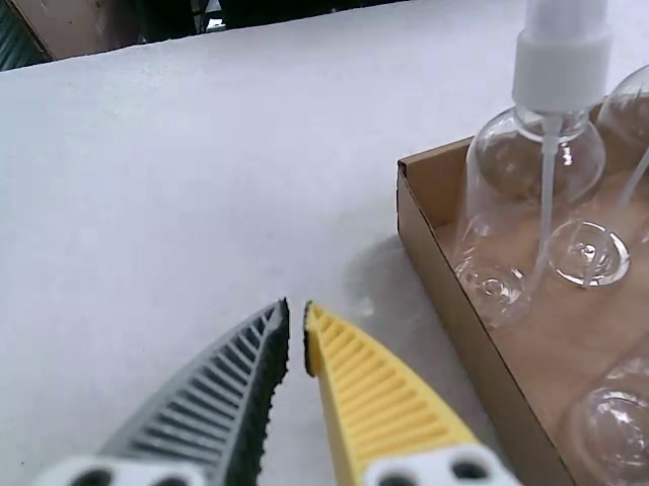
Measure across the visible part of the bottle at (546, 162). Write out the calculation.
True span ~ 4.0 cm
Edges: (477, 135), (598, 183)
Span in the image = sqrt((598 - 477)**2 + (183 - 135)**2) = 130 px
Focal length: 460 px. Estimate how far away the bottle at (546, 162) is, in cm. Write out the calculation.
Depth = focal length * true span / span in the image = 460 * 4.0 / 130 = 14.2 cm
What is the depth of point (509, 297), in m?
0.215
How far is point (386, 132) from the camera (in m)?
0.296
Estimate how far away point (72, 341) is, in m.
0.226
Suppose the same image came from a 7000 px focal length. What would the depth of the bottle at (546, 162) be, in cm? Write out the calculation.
Depth = focal length * true span / span in the image = 7000 * 4.0 / 130 = 215.4 cm
